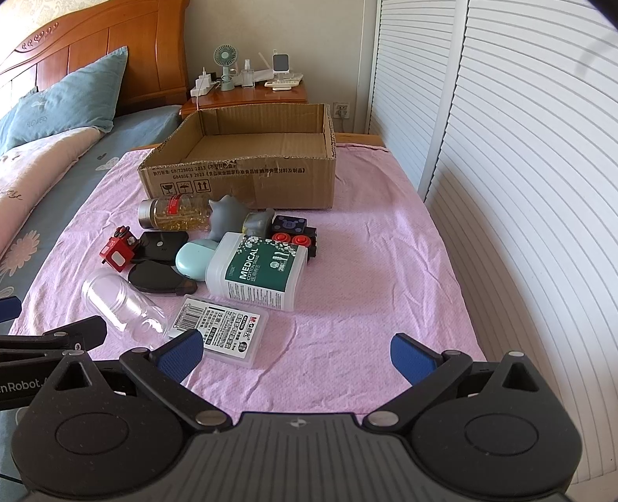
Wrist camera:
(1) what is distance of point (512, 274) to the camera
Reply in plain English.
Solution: Maybe 41.8 centimeters.
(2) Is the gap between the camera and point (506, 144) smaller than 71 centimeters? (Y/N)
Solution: Y
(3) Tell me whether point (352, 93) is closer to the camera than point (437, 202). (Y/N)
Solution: N
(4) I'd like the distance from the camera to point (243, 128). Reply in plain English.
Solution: Estimated at 52.4 centimeters.
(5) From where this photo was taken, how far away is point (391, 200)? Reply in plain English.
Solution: Around 39.9 centimeters.
